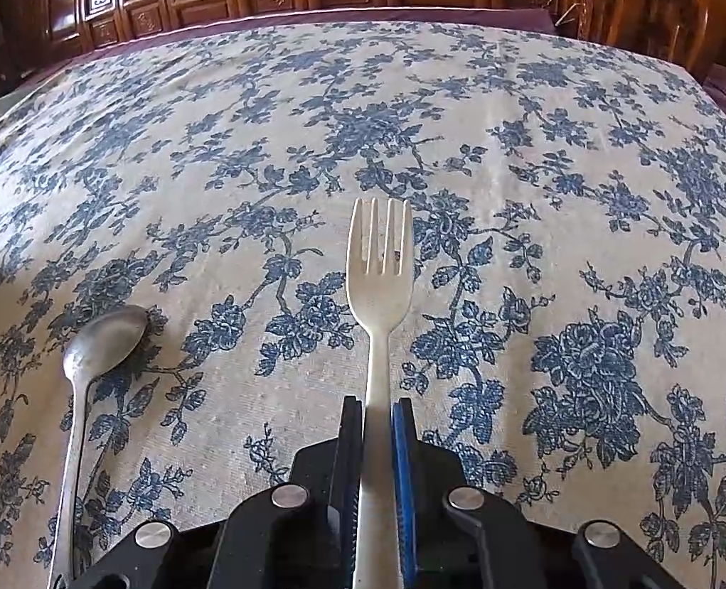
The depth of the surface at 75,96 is 455 mm.
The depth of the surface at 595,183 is 224 mm.
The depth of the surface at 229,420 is 151 mm.
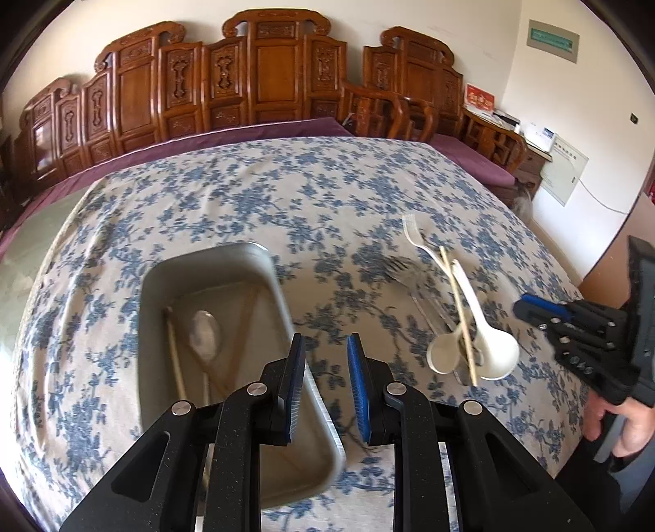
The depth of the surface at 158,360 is 168 mm.
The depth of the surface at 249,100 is 924 mm.
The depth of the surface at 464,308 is 265 mm.
